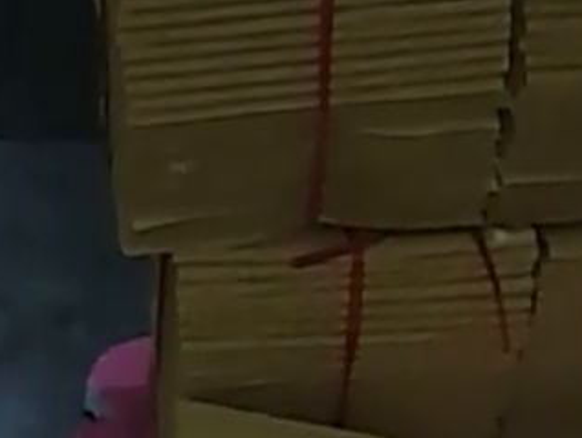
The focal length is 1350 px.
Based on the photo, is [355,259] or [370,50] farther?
[355,259]

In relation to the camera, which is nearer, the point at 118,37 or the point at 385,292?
the point at 118,37

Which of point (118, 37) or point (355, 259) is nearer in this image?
point (118, 37)

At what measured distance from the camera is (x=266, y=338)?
23.33 inches

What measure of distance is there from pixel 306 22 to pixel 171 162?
0.078 m

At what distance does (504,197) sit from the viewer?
0.589 m

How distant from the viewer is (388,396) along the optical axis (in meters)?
0.621

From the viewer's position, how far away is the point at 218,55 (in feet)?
1.697

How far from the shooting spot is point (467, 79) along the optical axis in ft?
1.802

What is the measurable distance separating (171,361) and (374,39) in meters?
0.176

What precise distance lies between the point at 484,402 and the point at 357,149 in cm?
15.5

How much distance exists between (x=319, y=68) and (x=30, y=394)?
52.00 inches

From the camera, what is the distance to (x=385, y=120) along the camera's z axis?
547mm

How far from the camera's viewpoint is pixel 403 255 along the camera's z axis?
58.3cm

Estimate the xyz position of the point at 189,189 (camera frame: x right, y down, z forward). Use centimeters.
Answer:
(-4.1, -1.2, 54.3)

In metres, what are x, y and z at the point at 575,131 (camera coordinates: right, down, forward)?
(0.123, -0.038, 0.582)

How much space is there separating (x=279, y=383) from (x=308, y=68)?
0.156m

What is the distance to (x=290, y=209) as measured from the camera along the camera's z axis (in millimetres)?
557

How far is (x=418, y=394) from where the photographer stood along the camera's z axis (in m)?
0.622

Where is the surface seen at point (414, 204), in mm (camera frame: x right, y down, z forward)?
(53, -6, 574)

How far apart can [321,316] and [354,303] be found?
16mm
